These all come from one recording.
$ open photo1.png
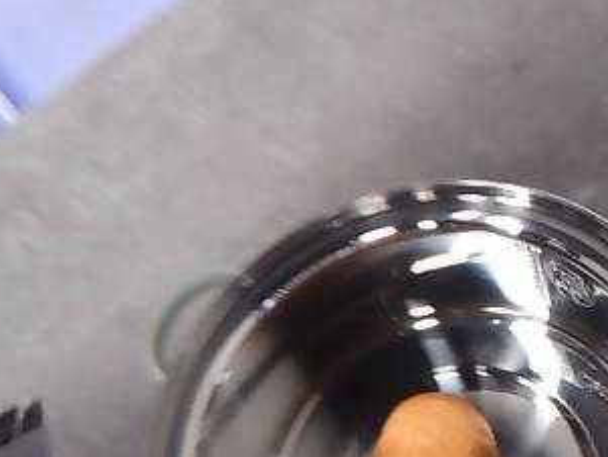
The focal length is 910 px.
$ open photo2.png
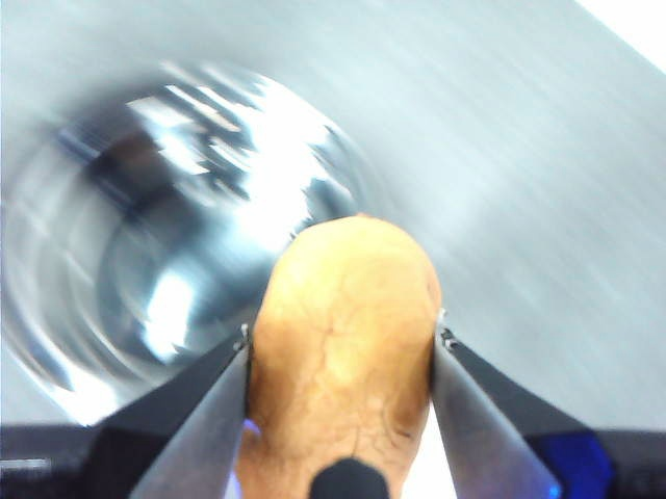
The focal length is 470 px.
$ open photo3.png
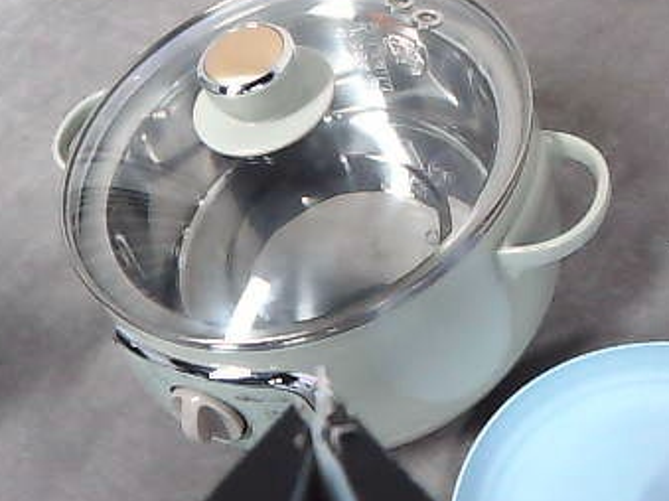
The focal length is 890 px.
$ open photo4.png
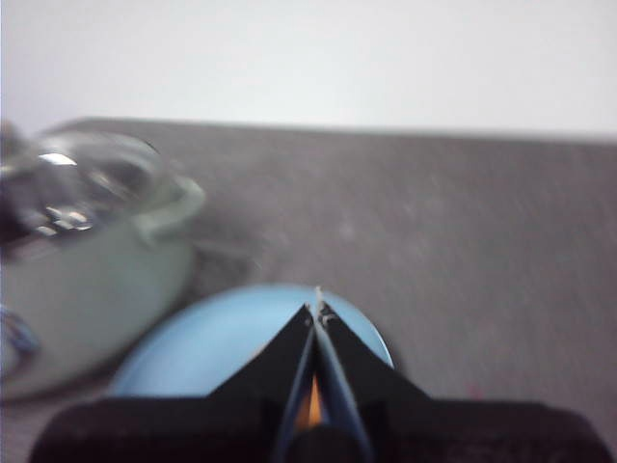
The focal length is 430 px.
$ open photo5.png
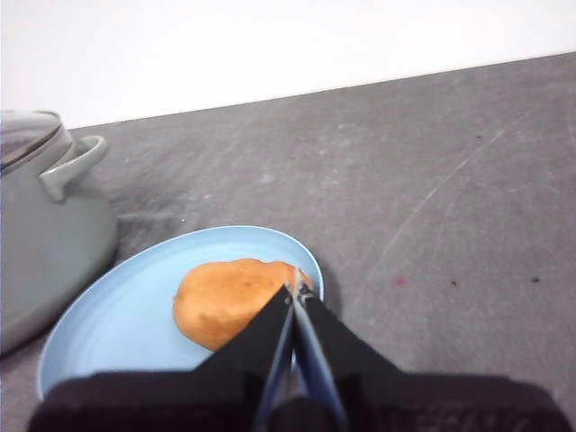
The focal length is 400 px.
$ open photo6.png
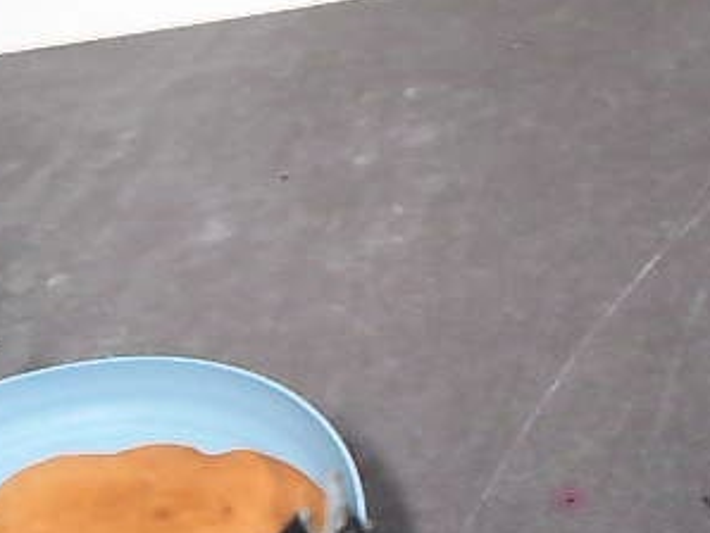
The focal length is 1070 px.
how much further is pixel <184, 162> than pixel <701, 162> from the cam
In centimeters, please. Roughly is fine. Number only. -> 11
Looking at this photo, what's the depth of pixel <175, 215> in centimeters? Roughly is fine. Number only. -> 52
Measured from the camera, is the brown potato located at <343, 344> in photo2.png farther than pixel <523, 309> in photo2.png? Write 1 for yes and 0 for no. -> 0
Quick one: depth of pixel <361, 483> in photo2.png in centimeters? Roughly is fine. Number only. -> 9
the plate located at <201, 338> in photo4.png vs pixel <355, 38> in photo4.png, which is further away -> pixel <355, 38> in photo4.png
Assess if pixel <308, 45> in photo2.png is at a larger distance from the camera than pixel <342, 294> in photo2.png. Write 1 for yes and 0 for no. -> 1
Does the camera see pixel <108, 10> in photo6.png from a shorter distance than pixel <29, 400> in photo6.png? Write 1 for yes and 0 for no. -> 0
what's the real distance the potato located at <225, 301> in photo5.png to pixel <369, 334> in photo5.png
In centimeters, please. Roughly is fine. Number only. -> 10
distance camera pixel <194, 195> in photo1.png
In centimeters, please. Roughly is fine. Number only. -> 68
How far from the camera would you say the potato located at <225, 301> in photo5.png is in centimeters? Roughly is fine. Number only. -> 25
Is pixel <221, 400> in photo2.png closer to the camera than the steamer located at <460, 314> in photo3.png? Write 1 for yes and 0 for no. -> 1
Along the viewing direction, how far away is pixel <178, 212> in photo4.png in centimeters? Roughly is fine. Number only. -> 34
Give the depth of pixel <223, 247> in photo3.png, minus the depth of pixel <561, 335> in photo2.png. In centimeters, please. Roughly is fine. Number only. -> 7
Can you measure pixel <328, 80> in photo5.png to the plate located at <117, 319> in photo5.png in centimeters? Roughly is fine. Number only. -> 57
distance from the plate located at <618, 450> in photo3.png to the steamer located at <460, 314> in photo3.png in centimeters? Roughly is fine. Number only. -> 12
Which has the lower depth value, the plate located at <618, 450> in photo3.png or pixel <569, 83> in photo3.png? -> plate located at <618, 450> in photo3.png
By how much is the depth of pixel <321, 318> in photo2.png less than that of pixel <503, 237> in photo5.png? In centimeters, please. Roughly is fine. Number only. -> 21
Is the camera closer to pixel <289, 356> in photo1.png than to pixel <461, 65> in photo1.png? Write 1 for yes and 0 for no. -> 1
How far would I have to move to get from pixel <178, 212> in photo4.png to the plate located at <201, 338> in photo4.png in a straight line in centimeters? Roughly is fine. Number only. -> 11
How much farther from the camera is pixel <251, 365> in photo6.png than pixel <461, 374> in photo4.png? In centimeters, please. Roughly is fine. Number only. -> 6
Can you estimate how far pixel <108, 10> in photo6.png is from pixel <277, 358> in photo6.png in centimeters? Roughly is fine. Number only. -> 49
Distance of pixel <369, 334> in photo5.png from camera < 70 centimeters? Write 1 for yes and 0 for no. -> 1
